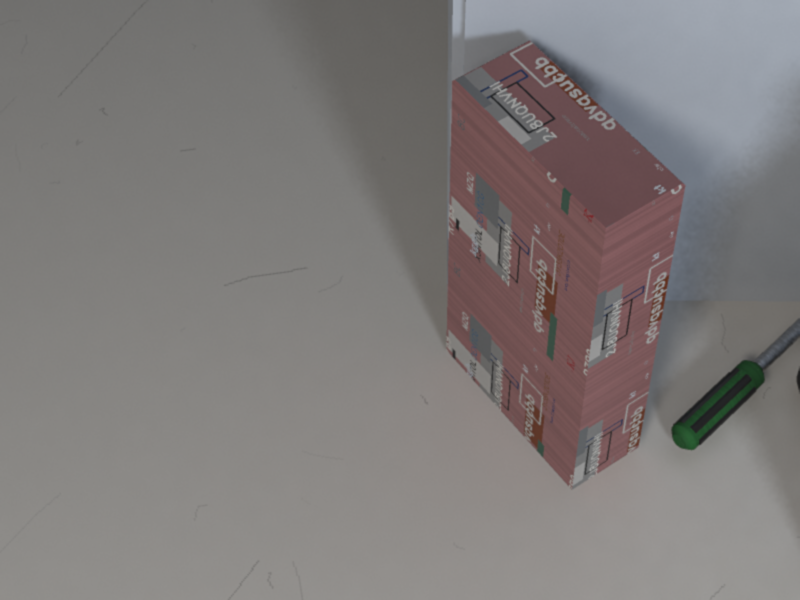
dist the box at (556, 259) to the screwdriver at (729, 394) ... 14.7 centimetres
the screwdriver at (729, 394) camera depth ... 78.3 centimetres
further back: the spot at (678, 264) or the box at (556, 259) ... the spot at (678, 264)
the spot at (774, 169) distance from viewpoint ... 75.9 centimetres
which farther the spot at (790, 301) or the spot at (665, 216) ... the spot at (790, 301)
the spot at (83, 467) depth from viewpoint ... 78.0 centimetres
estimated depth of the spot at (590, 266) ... 65.5 centimetres
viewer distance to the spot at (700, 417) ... 77.6 centimetres
